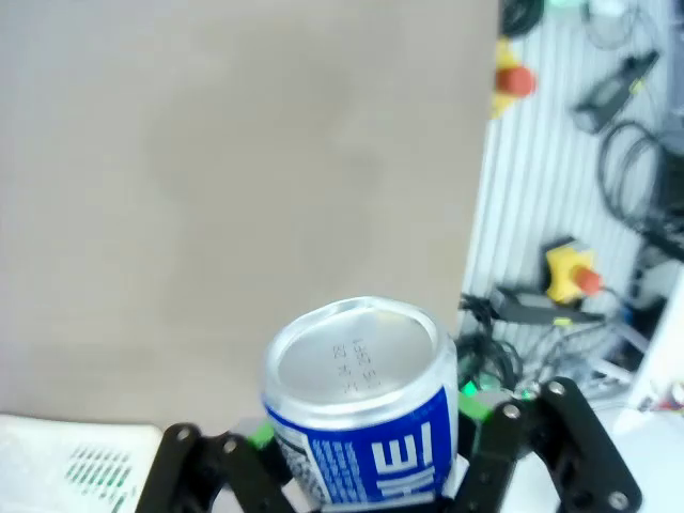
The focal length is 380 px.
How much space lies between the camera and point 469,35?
28.5cm

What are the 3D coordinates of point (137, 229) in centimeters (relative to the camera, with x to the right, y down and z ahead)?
(-18.1, -4.0, 29.5)

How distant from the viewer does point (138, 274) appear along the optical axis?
1.021 feet

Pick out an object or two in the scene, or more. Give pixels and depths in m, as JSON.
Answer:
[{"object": "blue can", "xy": [369, 454], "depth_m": 0.091}]

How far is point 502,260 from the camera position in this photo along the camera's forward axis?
56.5 cm

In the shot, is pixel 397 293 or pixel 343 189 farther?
pixel 397 293

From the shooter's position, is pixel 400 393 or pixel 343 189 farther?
pixel 343 189

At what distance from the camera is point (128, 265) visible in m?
0.30

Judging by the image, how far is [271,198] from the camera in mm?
313

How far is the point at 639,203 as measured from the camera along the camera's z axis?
589 millimetres

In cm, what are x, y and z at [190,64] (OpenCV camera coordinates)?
(-12.3, -16.3, 25.1)

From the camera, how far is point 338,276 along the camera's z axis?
0.36 m

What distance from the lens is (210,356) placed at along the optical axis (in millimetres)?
362

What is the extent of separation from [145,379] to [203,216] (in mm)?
190

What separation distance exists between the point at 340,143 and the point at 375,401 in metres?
0.26

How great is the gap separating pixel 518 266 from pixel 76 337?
609 millimetres

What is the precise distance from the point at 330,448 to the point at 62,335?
1.185 feet

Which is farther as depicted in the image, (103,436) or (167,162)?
(103,436)
